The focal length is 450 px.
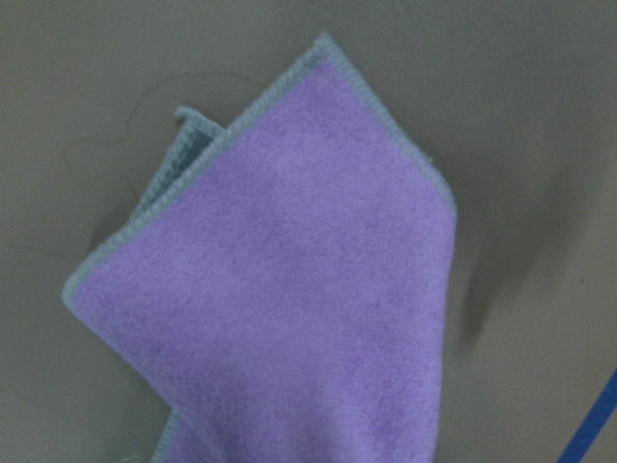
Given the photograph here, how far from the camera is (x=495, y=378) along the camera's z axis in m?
0.19

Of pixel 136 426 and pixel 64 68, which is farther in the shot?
pixel 136 426

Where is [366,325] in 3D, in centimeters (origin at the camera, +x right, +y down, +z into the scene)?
(2.0, 3.4, 16.0)

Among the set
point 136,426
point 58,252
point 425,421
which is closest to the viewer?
point 425,421

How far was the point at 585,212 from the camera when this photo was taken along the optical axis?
17.3 cm

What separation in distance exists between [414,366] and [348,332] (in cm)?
2.6

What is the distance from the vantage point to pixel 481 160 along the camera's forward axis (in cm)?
16.9

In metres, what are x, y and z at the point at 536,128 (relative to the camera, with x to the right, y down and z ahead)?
(0.084, -0.038, 0.165)

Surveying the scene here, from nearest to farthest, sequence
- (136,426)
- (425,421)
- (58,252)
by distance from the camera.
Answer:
1. (425,421)
2. (58,252)
3. (136,426)

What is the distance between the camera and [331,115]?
163 millimetres

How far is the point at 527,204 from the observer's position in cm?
17.3

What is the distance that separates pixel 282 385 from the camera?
6.10 inches

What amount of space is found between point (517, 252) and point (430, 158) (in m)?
0.05

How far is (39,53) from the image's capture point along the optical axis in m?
0.16

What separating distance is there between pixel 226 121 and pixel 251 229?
0.04 meters

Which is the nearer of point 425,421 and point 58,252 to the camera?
point 425,421

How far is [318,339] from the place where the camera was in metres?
0.16

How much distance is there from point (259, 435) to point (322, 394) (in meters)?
0.03

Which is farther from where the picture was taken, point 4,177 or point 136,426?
point 136,426

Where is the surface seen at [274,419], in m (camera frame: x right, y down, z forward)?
(-0.012, 0.065, 0.154)

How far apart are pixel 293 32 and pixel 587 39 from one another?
10.4 centimetres

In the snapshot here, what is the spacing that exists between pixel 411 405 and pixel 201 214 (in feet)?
0.33

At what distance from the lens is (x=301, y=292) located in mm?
162
